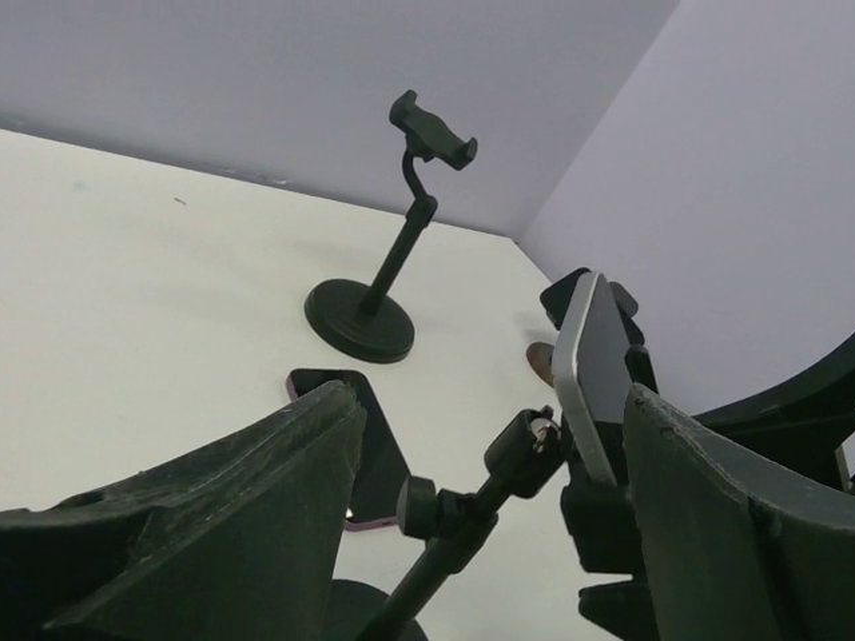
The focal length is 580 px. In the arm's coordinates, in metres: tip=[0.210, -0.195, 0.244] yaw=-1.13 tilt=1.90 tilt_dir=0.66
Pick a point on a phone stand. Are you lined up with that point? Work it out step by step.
Phone stand: at (356, 317)
Going straight down, the gripper lands: below the picture
Offset right in the picture ≈ -0.038 m
Offset up in the picture ≈ 0.371 m
Picture right, in the arm's axes = (cos(yaw), sin(yaw)) = (cos(-1.13), sin(-1.13)) = (0.427, -0.904)
Picture up, in the arm's axes = (-sin(yaw), cos(yaw)) = (0.904, 0.427)
Move = offset right × picture right + offset up × picture up = -0.038 × (0.427, -0.904) + 0.371 × (0.904, 0.427) = (0.319, 0.193) m
New position = tip + move = (0.210, -0.195) + (0.319, 0.193) = (0.529, -0.002) m
Length of the move = √(0.319² + 0.193²) = 0.373 m
Lined up (within 0.02 m)? 0.373 ≥ 0.02, so no
